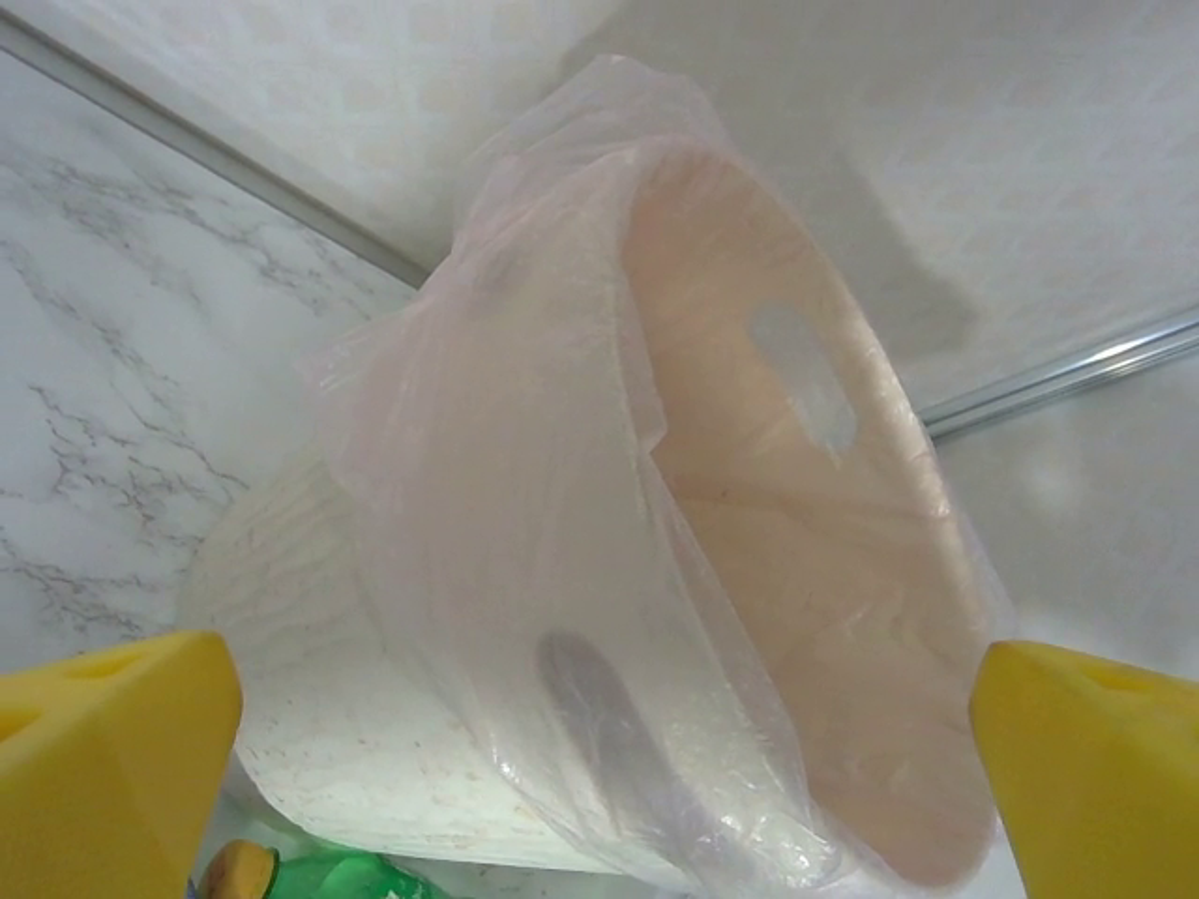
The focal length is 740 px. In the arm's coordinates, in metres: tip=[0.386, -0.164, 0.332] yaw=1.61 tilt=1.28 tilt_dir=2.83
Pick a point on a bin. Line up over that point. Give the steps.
Bin: at (561, 560)
Where the gripper would land: left of the image
Offset right in the image ≈ 0.040 m
Offset up in the image ≈ 0.046 m
Image right, in the arm's axes = (cos(yaw), sin(yaw)) = (cos(1.61), sin(1.61)) = (-0.039, 0.999)
Image up, in the arm's axes = (-sin(yaw), cos(yaw)) = (-0.999, -0.039)
Move = offset right × image right + offset up × image up = 0.040 × (-0.039, 0.999) + 0.046 × (-0.999, -0.039) = (-0.048, 0.038) m
Goal = tip + move = (0.386, -0.164) + (-0.048, 0.038) = (0.338, -0.126) m
Length of the move = √((-0.048)² + 0.038²) = 0.061 m
Lined up to begin with (within 0.02 m)? 0.061 ≥ 0.02, so no
